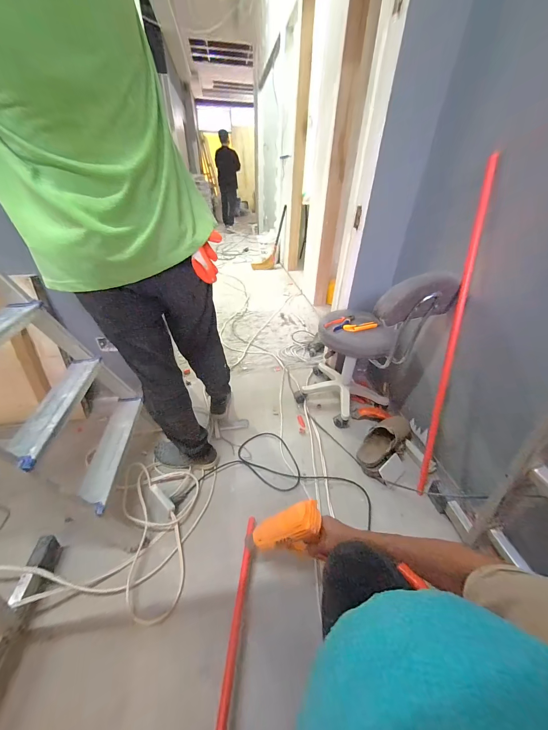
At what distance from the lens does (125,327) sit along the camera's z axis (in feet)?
2.19

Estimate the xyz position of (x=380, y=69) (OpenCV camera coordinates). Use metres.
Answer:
(0.351, -0.974, 0.843)

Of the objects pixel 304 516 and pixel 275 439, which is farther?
pixel 275 439

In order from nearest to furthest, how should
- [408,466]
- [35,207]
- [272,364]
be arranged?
1. [35,207]
2. [408,466]
3. [272,364]

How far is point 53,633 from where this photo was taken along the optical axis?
588mm

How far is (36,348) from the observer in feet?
3.35

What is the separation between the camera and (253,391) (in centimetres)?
137.2

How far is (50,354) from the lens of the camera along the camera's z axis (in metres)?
1.05

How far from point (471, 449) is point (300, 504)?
0.65 metres

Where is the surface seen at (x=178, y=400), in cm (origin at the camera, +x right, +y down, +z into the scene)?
(-30.4, 11.4, 81.6)

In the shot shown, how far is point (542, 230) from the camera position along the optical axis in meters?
0.53

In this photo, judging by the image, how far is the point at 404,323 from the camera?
32.57 inches

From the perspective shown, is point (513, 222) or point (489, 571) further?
point (513, 222)

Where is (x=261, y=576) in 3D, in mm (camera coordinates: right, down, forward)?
(-33, 565, 684)

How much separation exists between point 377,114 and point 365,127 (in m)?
0.05

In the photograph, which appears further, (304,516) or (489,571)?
(304,516)

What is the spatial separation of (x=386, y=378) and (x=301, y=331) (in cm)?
93.1

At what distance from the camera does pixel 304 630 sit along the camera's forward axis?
2.018ft

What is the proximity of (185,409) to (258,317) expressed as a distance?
5.121ft

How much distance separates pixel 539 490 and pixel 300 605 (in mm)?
587

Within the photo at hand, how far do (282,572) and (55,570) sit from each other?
2.042 feet

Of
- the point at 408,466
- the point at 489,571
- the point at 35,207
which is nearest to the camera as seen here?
the point at 489,571

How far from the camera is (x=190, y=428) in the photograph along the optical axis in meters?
0.86
